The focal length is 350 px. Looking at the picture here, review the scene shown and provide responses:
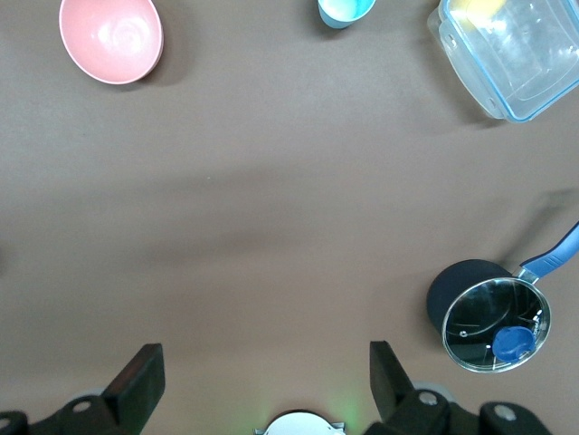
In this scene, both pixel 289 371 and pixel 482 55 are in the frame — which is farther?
pixel 289 371

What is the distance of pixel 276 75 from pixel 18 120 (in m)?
0.42

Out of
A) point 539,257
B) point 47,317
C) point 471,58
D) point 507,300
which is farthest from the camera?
point 47,317

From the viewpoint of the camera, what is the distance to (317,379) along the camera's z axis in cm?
68.1

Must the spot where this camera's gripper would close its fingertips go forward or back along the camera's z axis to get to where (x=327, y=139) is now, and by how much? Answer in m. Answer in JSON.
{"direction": "forward", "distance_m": 0.391}

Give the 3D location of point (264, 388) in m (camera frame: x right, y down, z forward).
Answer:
(-0.054, 0.334, 0.688)

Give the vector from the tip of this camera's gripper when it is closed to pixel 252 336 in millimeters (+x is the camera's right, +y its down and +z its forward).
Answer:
(-62, 161, 492)

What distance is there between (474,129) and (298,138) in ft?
0.91

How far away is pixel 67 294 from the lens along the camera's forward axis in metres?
0.64

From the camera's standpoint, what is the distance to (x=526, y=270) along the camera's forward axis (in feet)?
1.77

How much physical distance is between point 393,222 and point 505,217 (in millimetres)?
190

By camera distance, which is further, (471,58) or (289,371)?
(289,371)

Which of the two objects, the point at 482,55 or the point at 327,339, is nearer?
the point at 482,55

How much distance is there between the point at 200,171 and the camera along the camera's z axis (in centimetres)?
57.1

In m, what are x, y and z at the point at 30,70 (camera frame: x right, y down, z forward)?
(-0.400, -0.227, 0.531)

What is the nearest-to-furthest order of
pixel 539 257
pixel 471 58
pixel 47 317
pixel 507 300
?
pixel 471 58
pixel 539 257
pixel 507 300
pixel 47 317

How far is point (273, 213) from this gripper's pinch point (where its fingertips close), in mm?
431

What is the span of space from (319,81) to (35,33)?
429mm

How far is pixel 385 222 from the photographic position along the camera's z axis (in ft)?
1.94

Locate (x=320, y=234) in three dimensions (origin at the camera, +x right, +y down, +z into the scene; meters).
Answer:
(0.049, 0.026, 0.599)

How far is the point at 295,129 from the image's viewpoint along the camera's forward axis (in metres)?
0.55

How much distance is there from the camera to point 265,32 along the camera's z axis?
0.51 m

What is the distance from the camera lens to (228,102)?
542 mm

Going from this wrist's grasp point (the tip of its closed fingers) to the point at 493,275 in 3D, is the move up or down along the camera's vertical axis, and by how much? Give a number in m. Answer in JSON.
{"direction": "down", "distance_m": 0.028}

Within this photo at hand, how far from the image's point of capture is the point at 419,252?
1.988 ft

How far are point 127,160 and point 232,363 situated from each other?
1.369 feet

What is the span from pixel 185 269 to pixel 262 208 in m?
0.18
